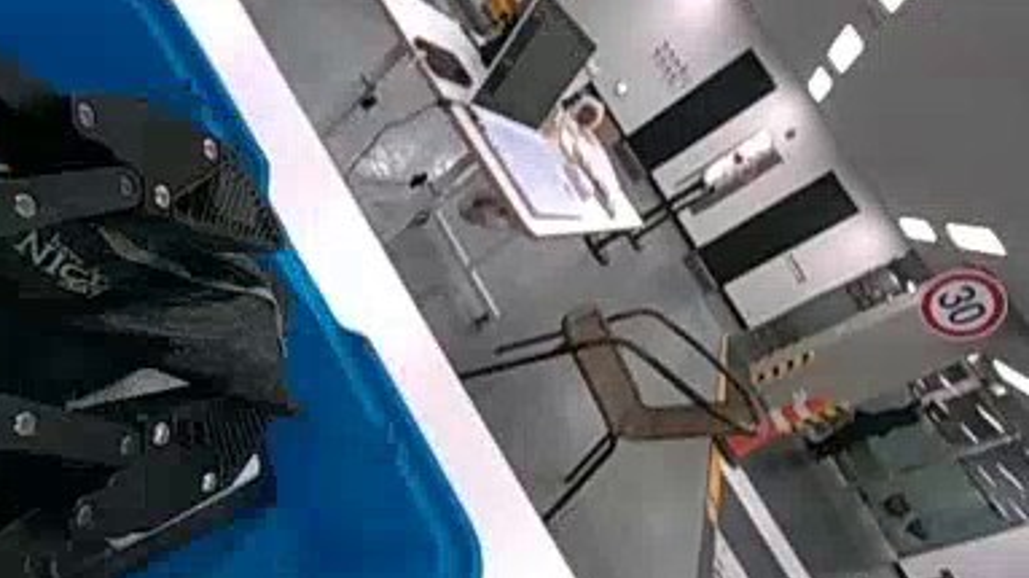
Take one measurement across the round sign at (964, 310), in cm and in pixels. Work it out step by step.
True size ≈ 46.3 cm
Endpoints: (964, 270), (964, 340)
Size in the image = 340 - 270 = 70 px
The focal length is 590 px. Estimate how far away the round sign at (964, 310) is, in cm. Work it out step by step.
Distance = focal length * true size / size in the image = 590 * 46.3 / 70 = 390.2 cm
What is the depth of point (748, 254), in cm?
895.1
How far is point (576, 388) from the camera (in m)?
2.731
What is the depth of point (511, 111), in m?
1.202
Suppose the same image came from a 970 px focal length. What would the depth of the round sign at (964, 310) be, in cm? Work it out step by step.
Distance = focal length * true size / size in the image = 970 * 46.3 / 70 = 641.6 cm
